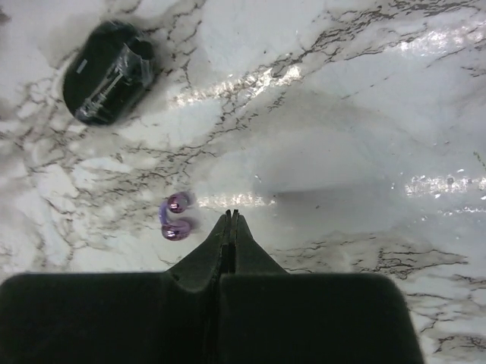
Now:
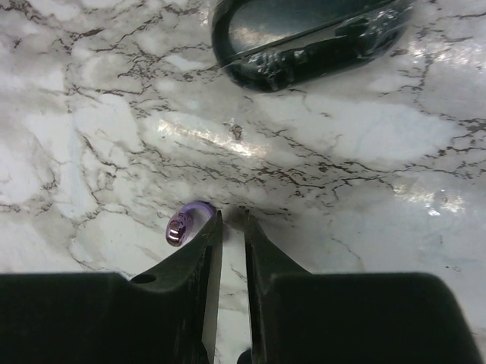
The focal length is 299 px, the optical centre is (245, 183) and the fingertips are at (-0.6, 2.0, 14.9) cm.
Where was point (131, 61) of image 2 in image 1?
[52, 139]
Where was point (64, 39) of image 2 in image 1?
[17, 141]
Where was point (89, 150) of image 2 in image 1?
[52, 208]
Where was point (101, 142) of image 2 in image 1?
[56, 199]
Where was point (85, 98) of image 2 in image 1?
[39, 173]
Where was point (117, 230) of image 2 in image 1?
[87, 261]
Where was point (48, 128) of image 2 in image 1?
[27, 203]
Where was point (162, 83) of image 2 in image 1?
[72, 145]
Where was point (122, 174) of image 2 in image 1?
[75, 216]
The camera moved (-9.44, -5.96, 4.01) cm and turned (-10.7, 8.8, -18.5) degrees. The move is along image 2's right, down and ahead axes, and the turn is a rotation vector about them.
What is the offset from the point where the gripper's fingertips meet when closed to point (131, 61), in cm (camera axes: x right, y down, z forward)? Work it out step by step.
In image 1: (52, 139)
Lens distortion: small
Without the rotation = (52, 139) rotated by (10.7, -8.8, 18.5) degrees = (2, -10)
Disparity in x = 2 - 131 = -129 px
Pixels from centre = 2 - 245 = -243 px
Depth = (focal length * move right - pixels from centre * move ahead) / disparity = (299 * (-9.44) - (-243) * 4.01) / (-129) = (-2822.56 - (-974.43)) / (-129) = -1848.13 / (-129) = 14.3 cm
Right of the camera = (x - centre x) * depth / focal length = (131 - 245) * 14.3 / 299 = -5.5 cm
Down from the camera = (y - centre y) * depth / focal length = (61 - 183) * 14.3 / 299 = -5.8 cm
From the fingertips = (right, down, depth) - fingertips = (-5.5, -5.8, 14.3) - (-0.6, 2.0, 14.9) = (-4.9, -7.8, -0.6) cm
Is that point where the fingertips would close? no
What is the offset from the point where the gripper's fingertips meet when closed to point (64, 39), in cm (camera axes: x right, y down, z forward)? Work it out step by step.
In image 1: (17, 141)
Lens distortion: small
Without the rotation = (17, 141) rotated by (10.7, -8.8, 18.5) degrees = (-45, -25)
Disparity in x = -45 - 64 = -109 px
Pixels from centre = -45 - 245 = -290 px
Depth = (focal length * move right - pixels from centre * move ahead) / disparity = (299 * (-9.44) - (-290) * 4.01) / (-109) = (-2822.56 - (-1162.9)) / (-109) = -1659.66 / (-109) = 15.2 cm
Right of the camera ≈ -9.3 cm
Down from the camera ≈ -7.5 cm
From the fingertips = (right, down, depth) - fingertips = (-9.3, -7.5, 15.2) - (-0.6, 2.0, 14.9) = (-8.7, -9.5, 0.3) cm
Is that point where the fingertips would close? no
